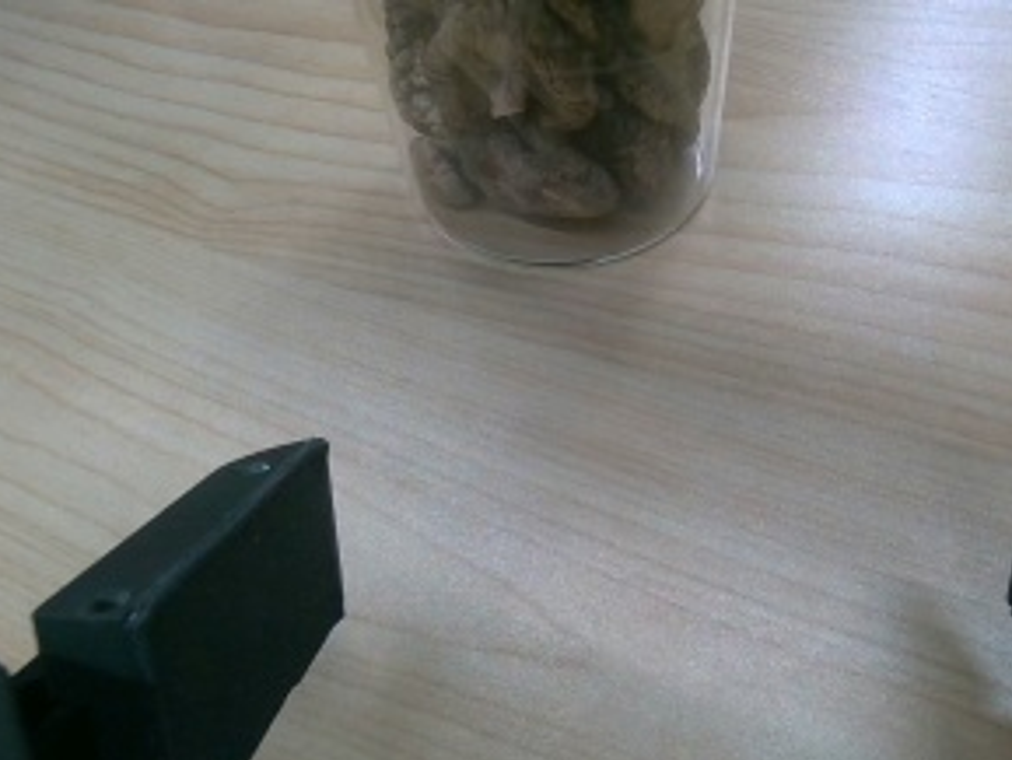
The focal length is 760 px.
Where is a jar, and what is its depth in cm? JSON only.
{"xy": [558, 96], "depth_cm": 11.8}
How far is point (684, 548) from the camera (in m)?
0.12
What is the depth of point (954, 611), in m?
0.11
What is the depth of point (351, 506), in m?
0.12
